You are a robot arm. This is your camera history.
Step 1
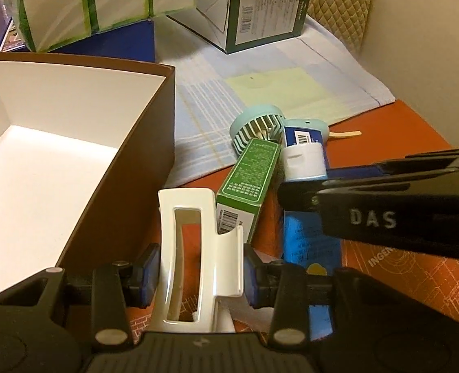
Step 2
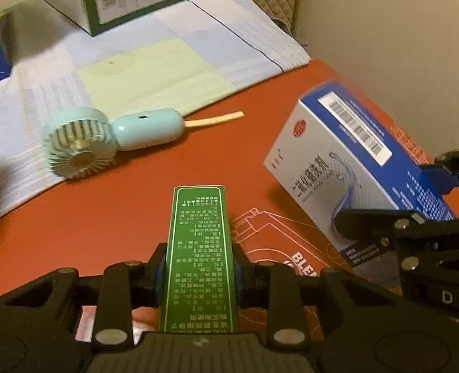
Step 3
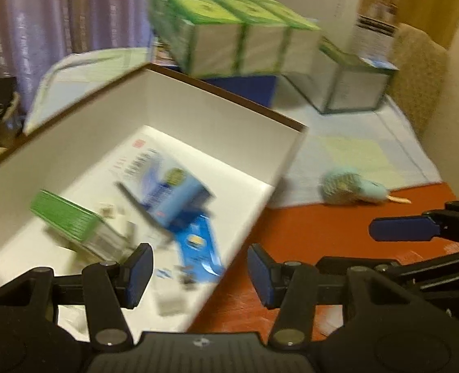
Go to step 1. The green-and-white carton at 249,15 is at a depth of 17 inches.
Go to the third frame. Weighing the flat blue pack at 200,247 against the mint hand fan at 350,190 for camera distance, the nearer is the flat blue pack.
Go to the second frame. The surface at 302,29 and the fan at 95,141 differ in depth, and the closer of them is the fan at 95,141.
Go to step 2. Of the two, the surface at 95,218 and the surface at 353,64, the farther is the surface at 353,64.
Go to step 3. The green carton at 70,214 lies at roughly 10 inches from the camera.
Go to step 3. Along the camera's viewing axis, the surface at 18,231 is 12 inches out.
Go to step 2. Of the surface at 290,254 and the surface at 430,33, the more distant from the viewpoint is the surface at 430,33.
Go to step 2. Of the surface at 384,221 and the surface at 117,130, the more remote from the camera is the surface at 117,130.
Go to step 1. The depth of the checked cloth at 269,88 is 17 inches.
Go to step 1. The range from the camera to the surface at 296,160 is 8 inches.
